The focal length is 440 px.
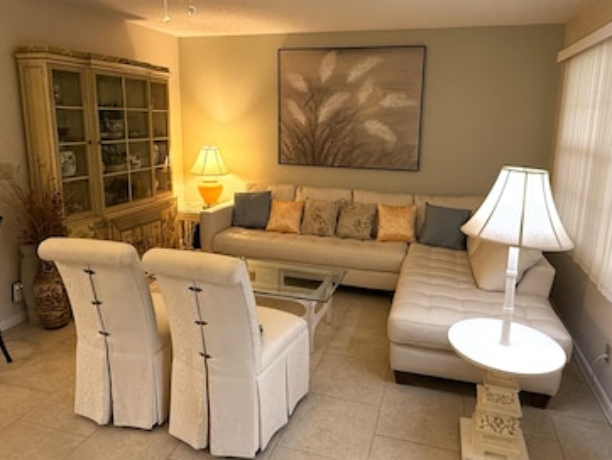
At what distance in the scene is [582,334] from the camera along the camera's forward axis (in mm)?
2878

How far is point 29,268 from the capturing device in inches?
130

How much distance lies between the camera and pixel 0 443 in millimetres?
2210

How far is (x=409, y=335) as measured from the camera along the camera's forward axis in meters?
2.58

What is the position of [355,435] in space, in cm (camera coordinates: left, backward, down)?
(-26, -229, 103)

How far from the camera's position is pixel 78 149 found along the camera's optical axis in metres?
3.58

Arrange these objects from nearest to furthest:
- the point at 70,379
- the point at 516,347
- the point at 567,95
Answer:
the point at 516,347, the point at 70,379, the point at 567,95

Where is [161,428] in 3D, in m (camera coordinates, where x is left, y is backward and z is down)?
(0.74, -2.34, 1.01)

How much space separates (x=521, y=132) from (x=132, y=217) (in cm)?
375

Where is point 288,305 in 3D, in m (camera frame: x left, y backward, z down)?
(0.11, -3.03, 0.50)

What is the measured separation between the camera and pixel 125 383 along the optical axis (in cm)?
229

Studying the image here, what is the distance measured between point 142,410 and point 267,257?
6.45 ft

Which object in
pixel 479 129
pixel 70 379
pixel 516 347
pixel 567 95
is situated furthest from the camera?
pixel 479 129

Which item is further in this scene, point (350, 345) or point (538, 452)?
point (350, 345)

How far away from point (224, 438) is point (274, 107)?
349 cm

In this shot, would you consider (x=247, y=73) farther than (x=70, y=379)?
Yes

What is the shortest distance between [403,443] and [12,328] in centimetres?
287

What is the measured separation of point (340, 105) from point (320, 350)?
2.54m

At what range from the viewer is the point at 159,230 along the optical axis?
14.9 ft

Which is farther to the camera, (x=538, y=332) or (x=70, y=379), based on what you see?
(x=70, y=379)

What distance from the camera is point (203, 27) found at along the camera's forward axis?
4290mm

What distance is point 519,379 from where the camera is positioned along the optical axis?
2408 mm

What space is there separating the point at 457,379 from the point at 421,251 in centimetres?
134
